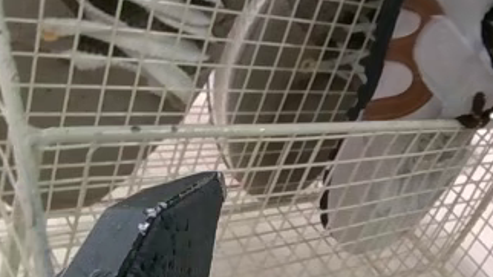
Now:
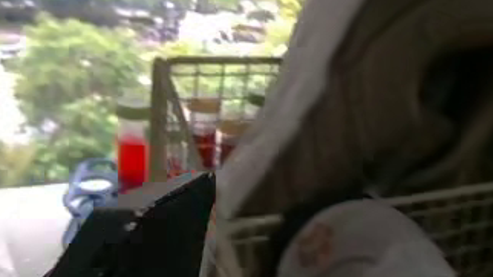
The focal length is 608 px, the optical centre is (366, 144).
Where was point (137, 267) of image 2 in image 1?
on the gripper
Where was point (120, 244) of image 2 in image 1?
on the gripper
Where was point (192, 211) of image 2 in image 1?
on the gripper
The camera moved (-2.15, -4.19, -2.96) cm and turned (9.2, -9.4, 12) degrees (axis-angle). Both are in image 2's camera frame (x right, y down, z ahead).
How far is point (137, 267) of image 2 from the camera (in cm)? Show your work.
Same point in image 1: it moves with the camera, so can't triangulate
Depth by eye: about 7.1 cm
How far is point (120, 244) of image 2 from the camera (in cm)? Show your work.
Same point in image 1: it moves with the camera, so can't triangulate
Depth by eye: about 6.9 cm
